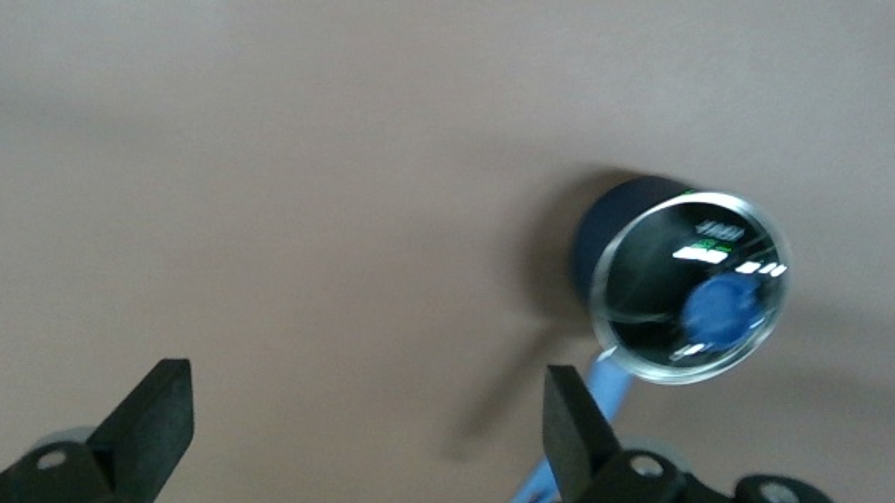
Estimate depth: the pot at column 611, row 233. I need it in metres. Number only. 0.506
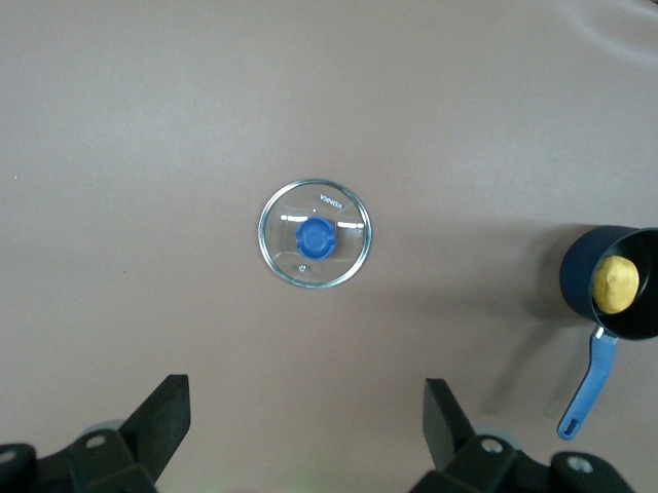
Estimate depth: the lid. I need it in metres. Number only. 0.568
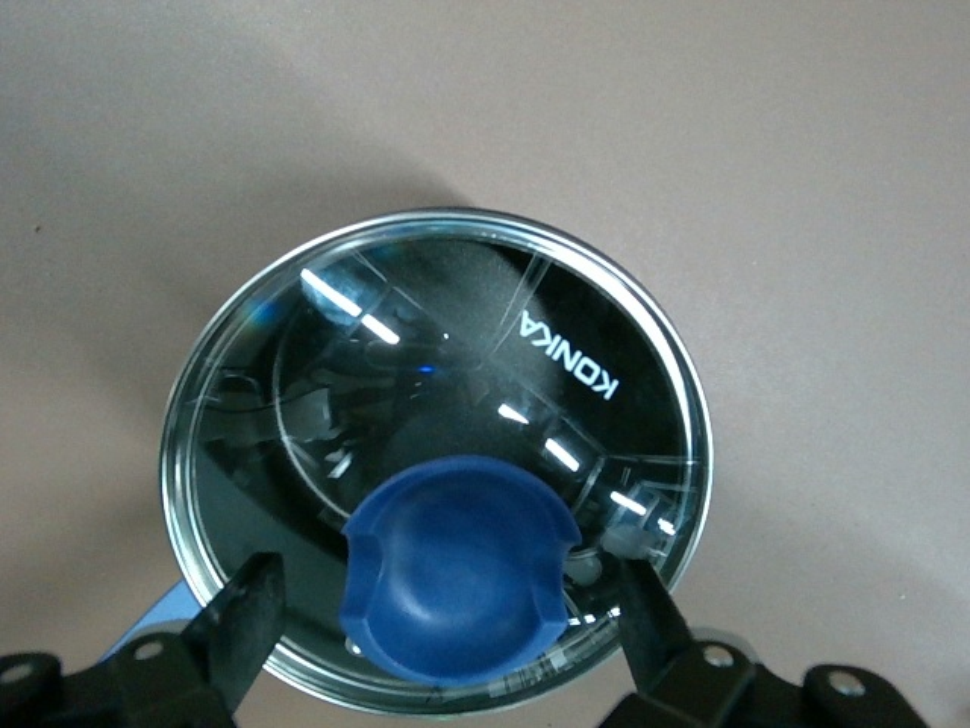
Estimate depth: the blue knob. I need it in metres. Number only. 0.142
